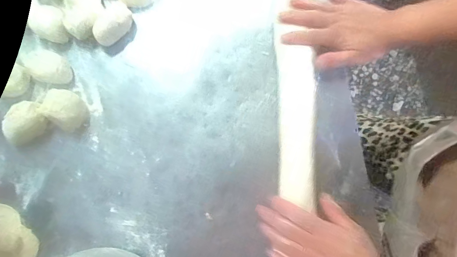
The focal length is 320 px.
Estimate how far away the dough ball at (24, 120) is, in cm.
44.0
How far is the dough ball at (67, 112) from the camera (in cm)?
44.2
